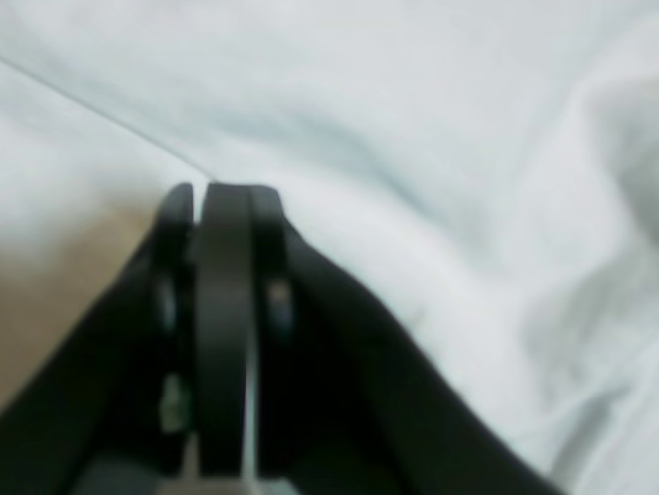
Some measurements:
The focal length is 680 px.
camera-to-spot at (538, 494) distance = 6.4cm
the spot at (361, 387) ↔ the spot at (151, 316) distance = 2.8cm
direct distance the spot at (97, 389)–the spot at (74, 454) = 1.0cm
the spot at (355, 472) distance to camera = 7.5cm
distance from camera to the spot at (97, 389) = 7.1cm
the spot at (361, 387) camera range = 7.5cm
